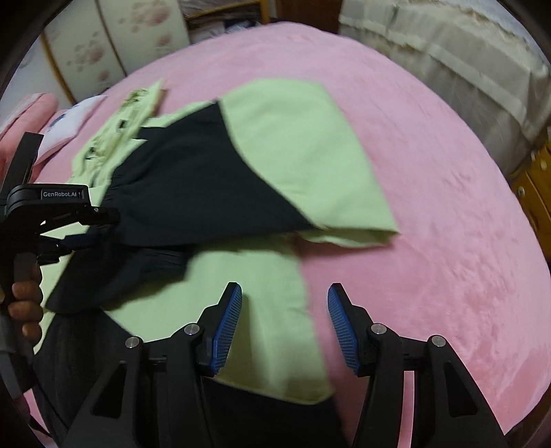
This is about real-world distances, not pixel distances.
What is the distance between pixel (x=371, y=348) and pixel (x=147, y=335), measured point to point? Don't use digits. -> Six inches
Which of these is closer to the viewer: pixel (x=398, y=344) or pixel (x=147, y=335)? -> Pixel (x=398, y=344)
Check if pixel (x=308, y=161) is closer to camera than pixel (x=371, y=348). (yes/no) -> No
